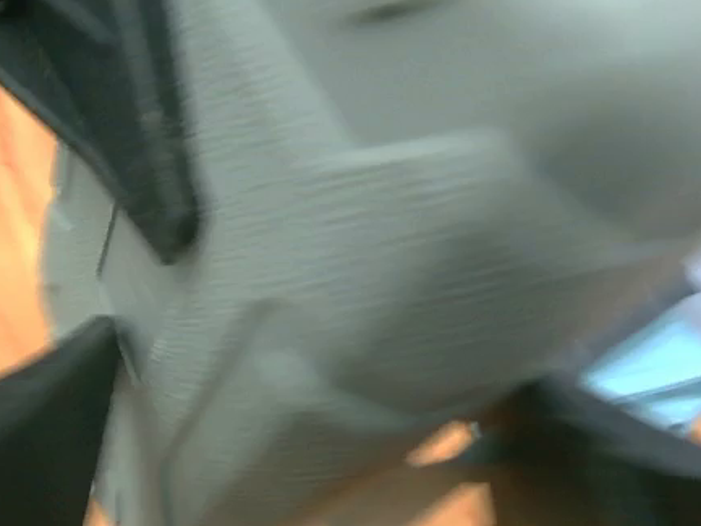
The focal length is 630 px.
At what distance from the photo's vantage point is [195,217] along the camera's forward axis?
0.334 feet

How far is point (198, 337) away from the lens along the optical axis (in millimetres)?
109

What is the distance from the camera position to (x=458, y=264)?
66mm

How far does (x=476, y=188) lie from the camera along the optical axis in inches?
2.40

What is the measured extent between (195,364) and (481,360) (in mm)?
56

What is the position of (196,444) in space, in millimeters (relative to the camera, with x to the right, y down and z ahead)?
(-28, 33, 113)

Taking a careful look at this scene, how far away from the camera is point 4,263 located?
48.1 centimetres

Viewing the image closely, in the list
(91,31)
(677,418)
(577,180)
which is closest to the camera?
(577,180)

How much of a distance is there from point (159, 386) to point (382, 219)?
0.056m

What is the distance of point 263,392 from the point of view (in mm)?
96

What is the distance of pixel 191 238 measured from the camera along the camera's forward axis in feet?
0.343

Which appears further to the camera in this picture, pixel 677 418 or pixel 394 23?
pixel 677 418

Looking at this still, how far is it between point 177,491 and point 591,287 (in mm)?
87

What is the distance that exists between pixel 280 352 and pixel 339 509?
35 millimetres

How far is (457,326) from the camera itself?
7.1 centimetres

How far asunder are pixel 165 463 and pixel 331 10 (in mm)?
83

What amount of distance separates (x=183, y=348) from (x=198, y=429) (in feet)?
0.048

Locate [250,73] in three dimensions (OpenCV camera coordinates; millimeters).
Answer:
(-14, -27, 88)

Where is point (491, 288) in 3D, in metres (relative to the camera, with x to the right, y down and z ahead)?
(0.015, 0.003, 0.066)

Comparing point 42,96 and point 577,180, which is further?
point 42,96

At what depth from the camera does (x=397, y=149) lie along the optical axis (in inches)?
2.72

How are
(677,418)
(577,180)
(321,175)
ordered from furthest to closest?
(677,418) → (321,175) → (577,180)

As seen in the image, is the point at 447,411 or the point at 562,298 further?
the point at 447,411
